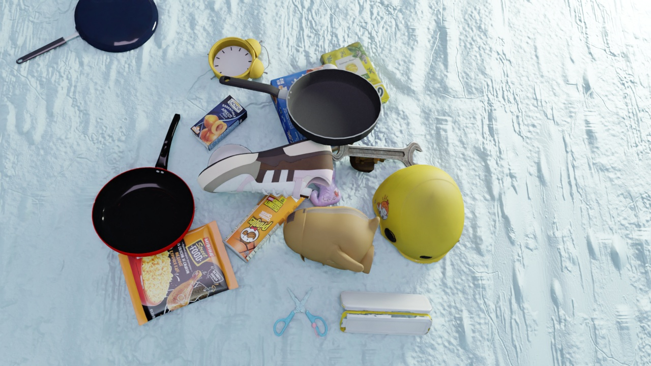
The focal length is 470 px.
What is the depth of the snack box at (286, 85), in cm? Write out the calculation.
Endpoints: (271, 85), (335, 66)
Actual size ≈ 16.3 cm
Apparent size = √((335 - 271)² + (85 - 66)²) = 67 px
Distance = focal length · actual size / apparent size = 470 · 16.3 / 67 = 114.3 cm
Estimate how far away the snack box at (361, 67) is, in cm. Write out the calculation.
Endpoints: (322, 54), (389, 99)
Actual size ≈ 20.6 cm
Apparent size = √((389 - 322)² + (99 - 54)²) = 81 px
Distance = focal length · actual size / apparent size = 470 · 20.6 / 81 = 119.5 cm
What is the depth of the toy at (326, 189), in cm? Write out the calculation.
Endpoints: (319, 177), (326, 206)
Actual size ≈ 7.1 cm
Apparent size = √((326 - 319)² + (206 - 177)²) = 30 px
Distance = focal length · actual size / apparent size = 470 · 7.1 / 30 = 111.2 cm
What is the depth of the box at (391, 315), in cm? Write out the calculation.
Endpoints: (341, 314), (431, 318)
Actual size ≈ 20.4 cm
Apparent size = √((431 - 341)² + (318 - 314)²) = 90 px
Distance = focal length · actual size / apparent size = 470 · 20.4 / 90 = 106.5 cm
